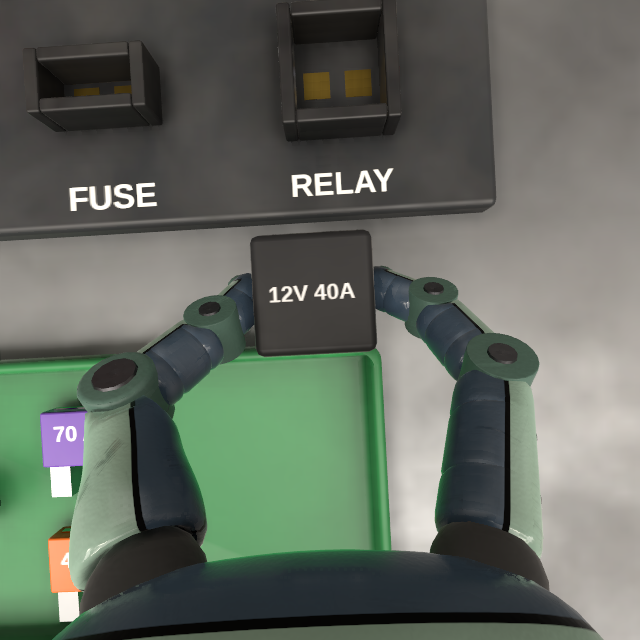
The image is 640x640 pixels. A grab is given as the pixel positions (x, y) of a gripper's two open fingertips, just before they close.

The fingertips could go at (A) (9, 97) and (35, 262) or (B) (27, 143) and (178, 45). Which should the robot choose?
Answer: B

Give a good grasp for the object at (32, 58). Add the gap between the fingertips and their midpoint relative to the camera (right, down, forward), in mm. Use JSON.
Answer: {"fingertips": [[99, 34], [105, 155]], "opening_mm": 46, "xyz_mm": [-83, -86, 134]}

